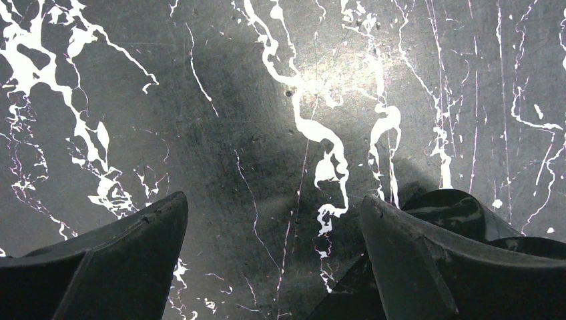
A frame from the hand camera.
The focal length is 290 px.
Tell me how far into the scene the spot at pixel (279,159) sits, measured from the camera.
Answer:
about 18.2 centimetres
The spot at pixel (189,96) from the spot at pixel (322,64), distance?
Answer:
about 8.0 centimetres
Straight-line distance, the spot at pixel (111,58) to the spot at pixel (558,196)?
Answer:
about 30.5 centimetres
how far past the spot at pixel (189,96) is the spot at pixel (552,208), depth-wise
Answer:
about 3.2 centimetres
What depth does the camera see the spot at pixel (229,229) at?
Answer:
about 19.2 centimetres
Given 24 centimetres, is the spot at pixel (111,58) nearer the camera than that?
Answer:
yep
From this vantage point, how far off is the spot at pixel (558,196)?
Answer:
about 19.9 centimetres
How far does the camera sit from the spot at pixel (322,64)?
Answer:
about 16.9 centimetres
